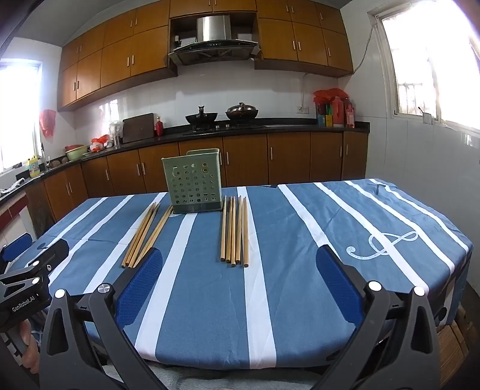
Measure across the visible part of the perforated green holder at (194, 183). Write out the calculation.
Actual size ~ 12.9 cm
Opposite edges: (167, 183), (220, 179)
Size in pixels = sqrt((220 - 167)**2 + (183 - 179)**2) = 53 px
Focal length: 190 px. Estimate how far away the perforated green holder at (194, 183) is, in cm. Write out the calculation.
Depth = focal length * actual size / size in pixels = 190 * 12.9 / 53 = 46.2 cm
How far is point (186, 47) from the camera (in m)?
1.266
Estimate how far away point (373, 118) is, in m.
1.473
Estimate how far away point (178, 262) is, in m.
0.284
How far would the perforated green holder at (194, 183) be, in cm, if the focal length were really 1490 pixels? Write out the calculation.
Depth = focal length * actual size / size in pixels = 1490 * 12.9 / 53 = 362.7 cm
